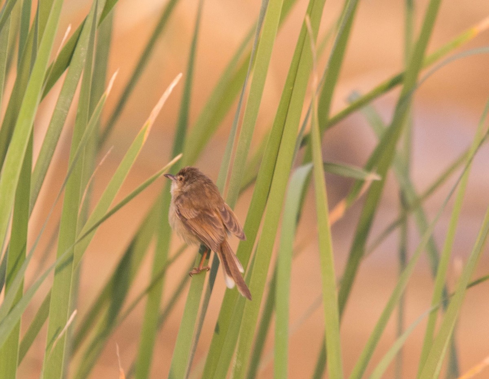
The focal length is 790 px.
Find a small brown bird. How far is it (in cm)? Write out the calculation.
Pixel: (205, 222)
Opposite edges: (178, 171), (249, 299)
Apparent span = √((249 - 178)² + (299 - 171)²) = 146 px
Actual span ≈ 10.3 cm
Distance from the camera = focal length × actual span / apparent span = 790 × 10.3 / 146 = 55.7 cm
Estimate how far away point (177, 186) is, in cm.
60.6
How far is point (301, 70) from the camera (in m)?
0.42
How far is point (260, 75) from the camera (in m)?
0.43
